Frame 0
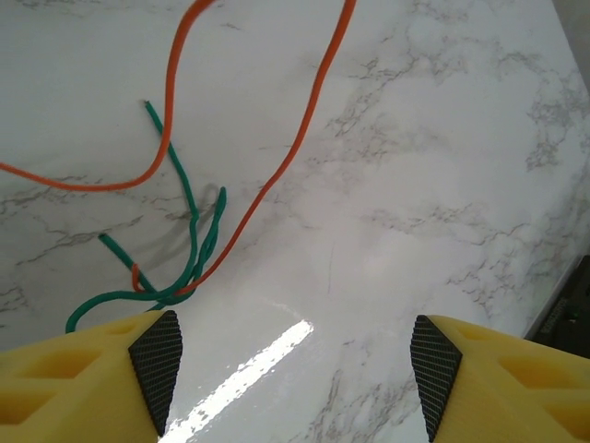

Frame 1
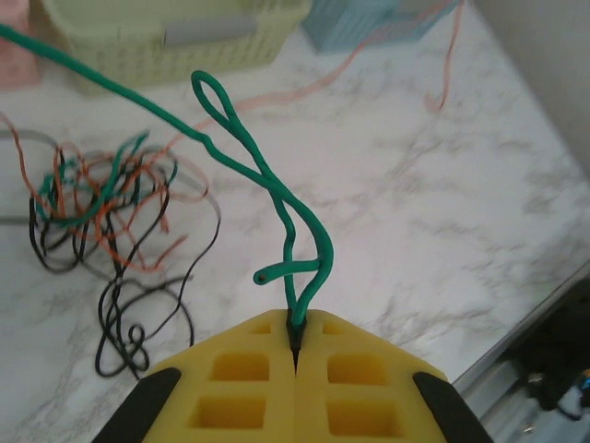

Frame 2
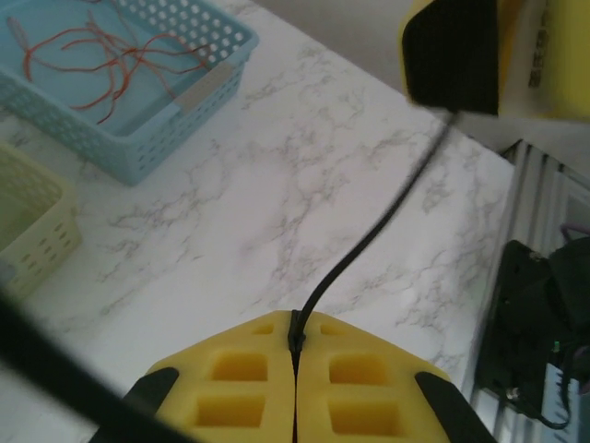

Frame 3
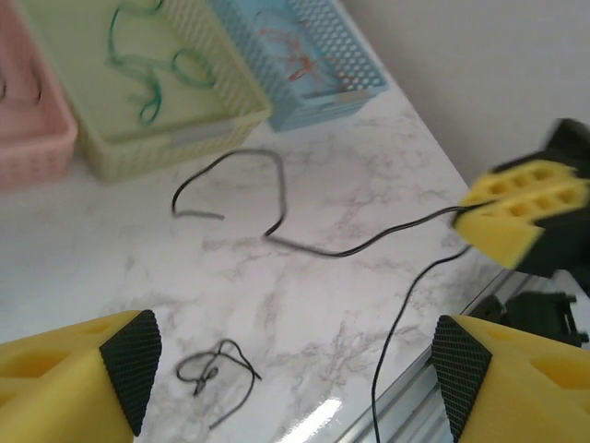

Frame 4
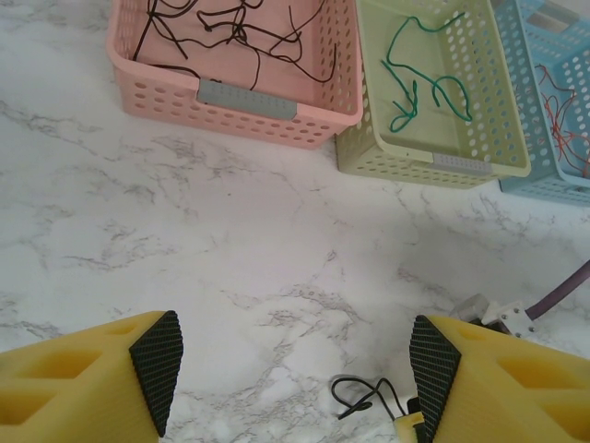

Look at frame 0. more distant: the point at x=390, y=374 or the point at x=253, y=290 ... The point at x=390, y=374
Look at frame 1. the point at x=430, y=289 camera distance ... 15 in
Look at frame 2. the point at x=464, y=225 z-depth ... 18 in
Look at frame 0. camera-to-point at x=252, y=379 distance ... 7 in
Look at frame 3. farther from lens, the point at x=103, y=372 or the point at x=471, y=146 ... The point at x=471, y=146
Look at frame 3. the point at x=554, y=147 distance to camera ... 9 in
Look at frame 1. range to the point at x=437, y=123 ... 18 in
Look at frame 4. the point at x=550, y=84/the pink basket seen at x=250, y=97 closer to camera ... The pink basket seen at x=250, y=97
